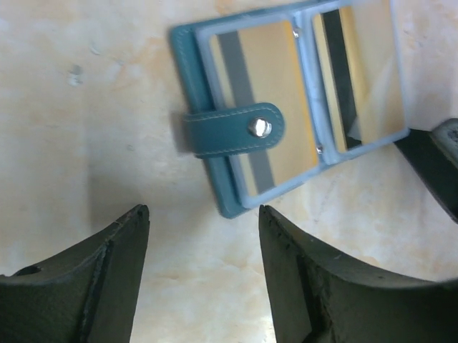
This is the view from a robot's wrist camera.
Fingertips to the card holder near (290, 68): how far?
A) 3.7 in
B) 1.4 in
C) 2.3 in
A

How far does the arm still need to advance before the fingertips are even with the gold credit card near (253, 51)?
A) 6.1 in
B) 2.8 in
B

lateral offset of the gold credit card near (253, 51) from the gripper fingers?
A) right by 1.1 in
B) left by 1.1 in
A

